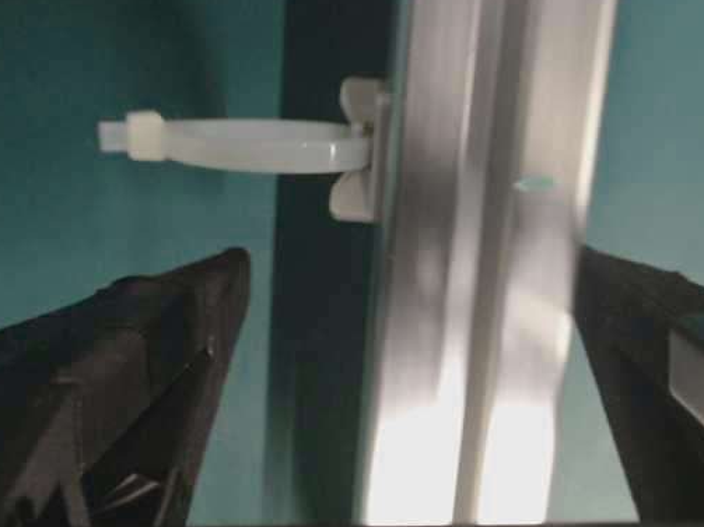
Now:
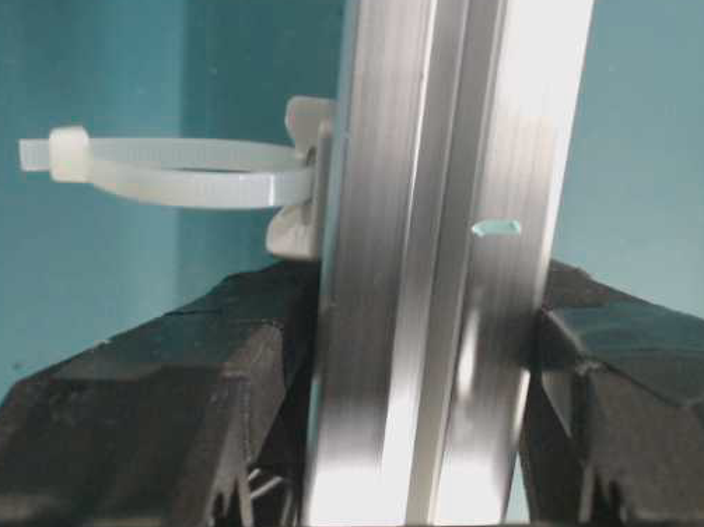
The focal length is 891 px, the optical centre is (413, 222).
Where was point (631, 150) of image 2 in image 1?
[676, 200]
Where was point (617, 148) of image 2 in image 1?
[659, 199]
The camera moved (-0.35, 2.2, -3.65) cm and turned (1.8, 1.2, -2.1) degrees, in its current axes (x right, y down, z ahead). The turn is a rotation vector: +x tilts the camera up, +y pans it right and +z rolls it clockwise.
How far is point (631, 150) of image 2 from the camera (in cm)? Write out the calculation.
Same point in image 1: (676, 200)
Lens distortion: small
With the camera's turn undone = (676, 200) rotated by (-1.8, -1.2, 2.1) degrees = (656, 237)
Shift in y = 237 - 150 = 87 px
Pixels from centre = 237 - 222 = 15 px
Depth = (focal length * move down - pixels from centre * move ahead) / shift = (891 * 2.2 - 15 * (-3.65)) / 87 = (1960.2 - (-54.75)) / 87 = 2014.95 / 87 = 23.2 cm
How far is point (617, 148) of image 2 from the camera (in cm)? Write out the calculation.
Same point in image 1: (659, 199)
Lens distortion: small
With the camera's turn undone = (659, 199) rotated by (-1.8, -1.2, 2.1) degrees = (639, 236)
Shift in y = 236 - 148 = 88 px
Pixels from centre = 236 - 222 = 14 px
Depth = (focal length * move down - pixels from centre * move ahead) / shift = (891 * 2.2 - 14 * (-3.65)) / 88 = (1960.2 - (-51.1)) / 88 = 2011.3 / 88 = 22.9 cm
